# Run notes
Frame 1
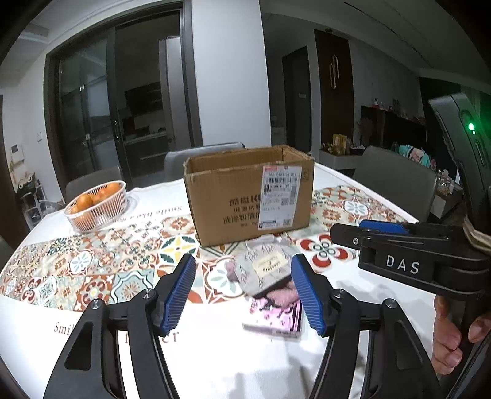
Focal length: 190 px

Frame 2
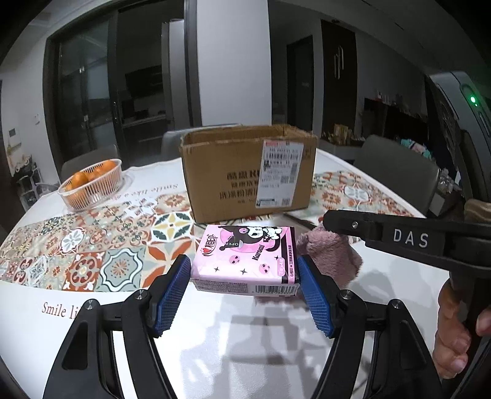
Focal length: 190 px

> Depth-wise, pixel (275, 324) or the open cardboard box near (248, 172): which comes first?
pixel (275, 324)
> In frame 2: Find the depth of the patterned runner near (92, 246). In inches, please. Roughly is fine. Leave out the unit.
12
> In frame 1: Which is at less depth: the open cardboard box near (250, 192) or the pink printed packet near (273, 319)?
pink printed packet
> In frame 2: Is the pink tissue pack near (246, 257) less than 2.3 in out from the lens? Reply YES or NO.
NO
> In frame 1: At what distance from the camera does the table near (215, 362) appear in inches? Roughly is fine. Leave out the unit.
7
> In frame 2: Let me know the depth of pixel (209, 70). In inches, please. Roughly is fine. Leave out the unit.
46
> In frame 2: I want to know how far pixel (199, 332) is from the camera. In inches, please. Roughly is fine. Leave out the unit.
7
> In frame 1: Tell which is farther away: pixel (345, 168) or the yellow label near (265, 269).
pixel (345, 168)
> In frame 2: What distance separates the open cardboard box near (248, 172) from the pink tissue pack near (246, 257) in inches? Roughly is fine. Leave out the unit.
8
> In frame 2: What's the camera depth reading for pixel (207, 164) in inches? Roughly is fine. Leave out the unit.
11
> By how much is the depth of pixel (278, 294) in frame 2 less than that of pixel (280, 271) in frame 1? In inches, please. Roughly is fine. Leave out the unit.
5
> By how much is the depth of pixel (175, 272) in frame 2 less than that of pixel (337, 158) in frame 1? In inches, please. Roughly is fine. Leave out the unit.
84
